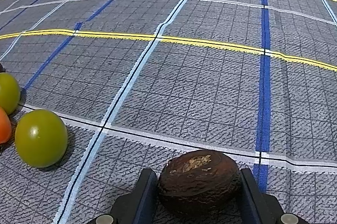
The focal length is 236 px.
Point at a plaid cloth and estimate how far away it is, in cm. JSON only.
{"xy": [235, 85], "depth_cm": 17.7}
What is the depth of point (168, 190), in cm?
10.2
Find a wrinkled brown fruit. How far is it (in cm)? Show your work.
Position in the image: (198, 187)
Edges: (158, 183), (240, 183)
Size in pixels = 240 − 158 = 82 px
Physical size ≈ 3.8 cm
Distance = focal length × physical size ÷ size in pixels = 236 × 3.8 ÷ 82 = 10.9 cm
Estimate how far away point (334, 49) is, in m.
0.214
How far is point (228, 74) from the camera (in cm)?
18.5
